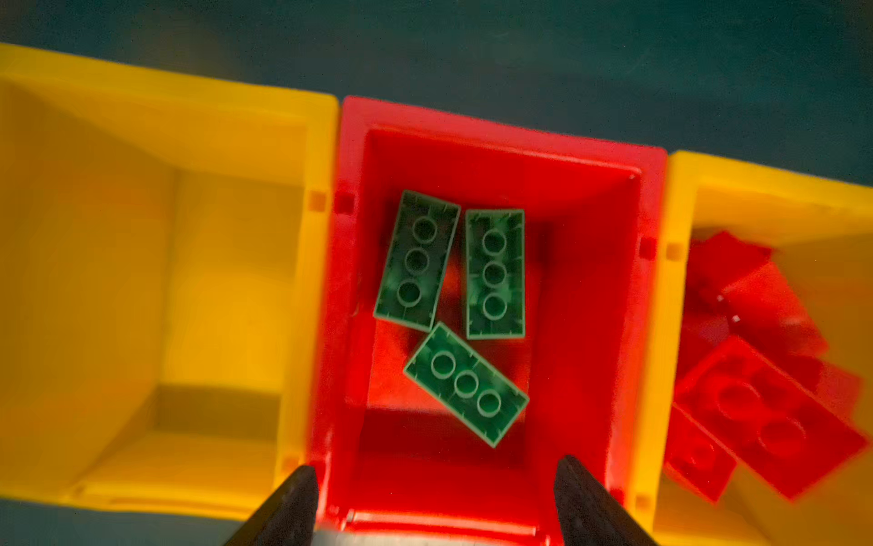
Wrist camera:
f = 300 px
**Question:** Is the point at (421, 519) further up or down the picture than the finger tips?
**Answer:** down

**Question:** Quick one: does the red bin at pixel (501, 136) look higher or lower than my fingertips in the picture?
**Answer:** higher

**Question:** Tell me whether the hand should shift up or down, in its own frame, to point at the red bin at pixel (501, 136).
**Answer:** up

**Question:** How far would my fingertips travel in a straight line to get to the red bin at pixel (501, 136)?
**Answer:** 10.6 centimetres

